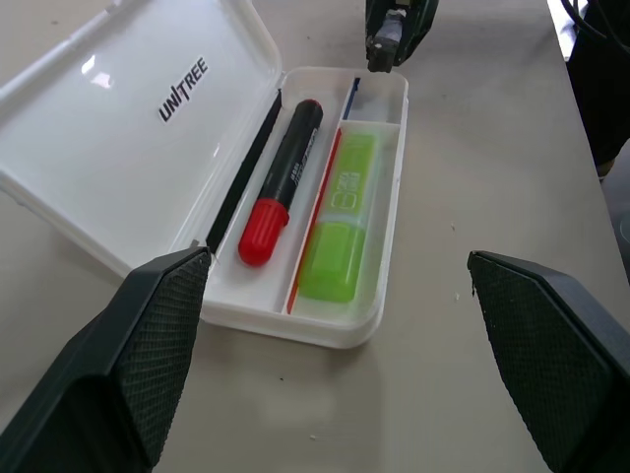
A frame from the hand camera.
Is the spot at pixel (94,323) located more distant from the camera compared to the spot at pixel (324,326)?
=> no
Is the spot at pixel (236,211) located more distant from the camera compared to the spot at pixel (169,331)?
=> yes
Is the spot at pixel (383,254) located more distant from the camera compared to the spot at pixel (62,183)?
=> yes
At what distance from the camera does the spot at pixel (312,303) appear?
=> 0.184 m
